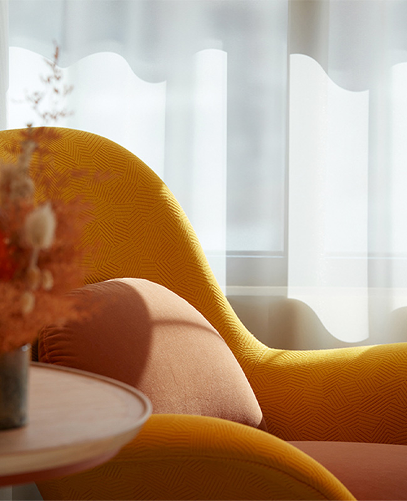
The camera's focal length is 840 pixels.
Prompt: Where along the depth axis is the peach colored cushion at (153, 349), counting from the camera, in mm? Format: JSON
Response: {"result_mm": 1610}

